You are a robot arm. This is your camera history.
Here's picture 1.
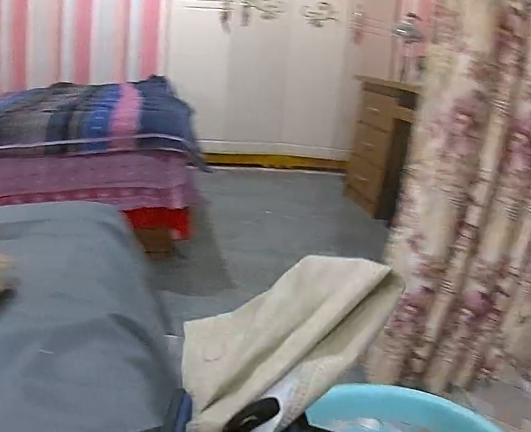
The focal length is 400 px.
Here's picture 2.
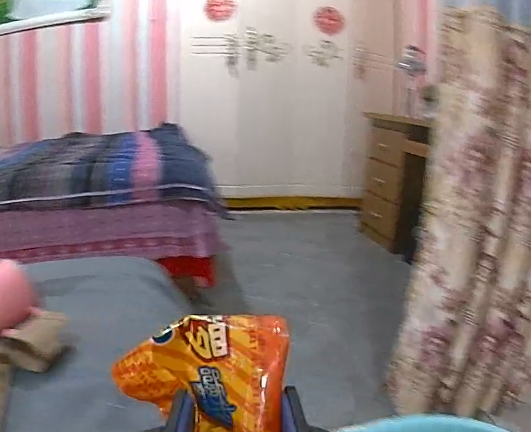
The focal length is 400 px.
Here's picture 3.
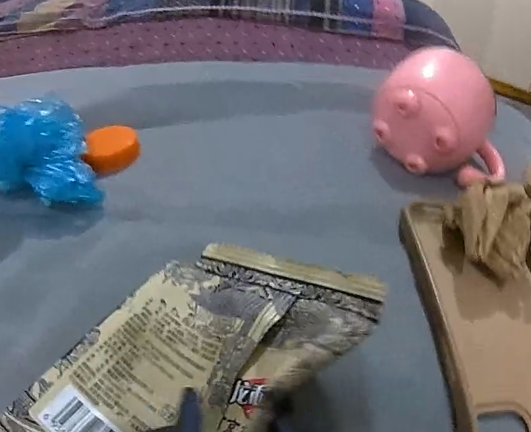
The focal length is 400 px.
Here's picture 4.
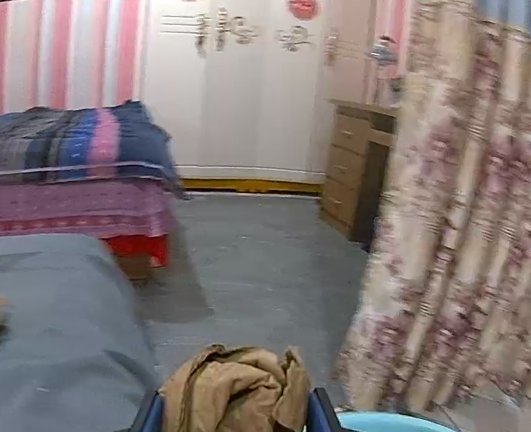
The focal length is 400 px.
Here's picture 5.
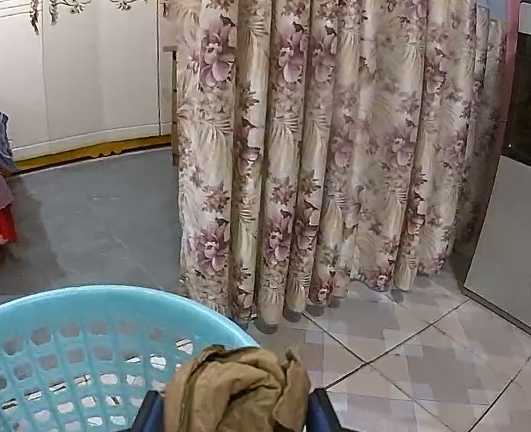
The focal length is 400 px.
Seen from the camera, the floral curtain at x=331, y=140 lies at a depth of 0.891 m.
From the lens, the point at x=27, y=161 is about 2.335 m away.
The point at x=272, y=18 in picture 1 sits 2.481 m from the camera.
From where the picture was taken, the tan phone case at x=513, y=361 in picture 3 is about 0.137 m away.
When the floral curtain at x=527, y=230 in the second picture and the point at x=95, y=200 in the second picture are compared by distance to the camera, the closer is the floral curtain at x=527, y=230 in the second picture.
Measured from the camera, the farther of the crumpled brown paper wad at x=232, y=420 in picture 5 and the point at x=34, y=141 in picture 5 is the point at x=34, y=141 in picture 5.
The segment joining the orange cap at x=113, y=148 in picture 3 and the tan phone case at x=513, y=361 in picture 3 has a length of 0.242 m.
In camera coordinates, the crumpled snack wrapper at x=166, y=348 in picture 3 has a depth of 0.130 m.
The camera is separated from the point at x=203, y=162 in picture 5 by 0.759 m.
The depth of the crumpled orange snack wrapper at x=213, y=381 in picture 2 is 0.115 m.
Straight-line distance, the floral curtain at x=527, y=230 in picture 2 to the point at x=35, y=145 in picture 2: 2.548 m.
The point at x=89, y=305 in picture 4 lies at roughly 0.379 m from the camera.
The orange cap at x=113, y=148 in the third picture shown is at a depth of 0.236 m.
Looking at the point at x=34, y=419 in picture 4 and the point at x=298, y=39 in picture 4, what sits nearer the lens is the point at x=34, y=419 in picture 4.
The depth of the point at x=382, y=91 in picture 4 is 2.462 m.
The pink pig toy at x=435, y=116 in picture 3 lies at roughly 0.222 m from the camera.
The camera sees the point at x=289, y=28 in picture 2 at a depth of 2.584 m.
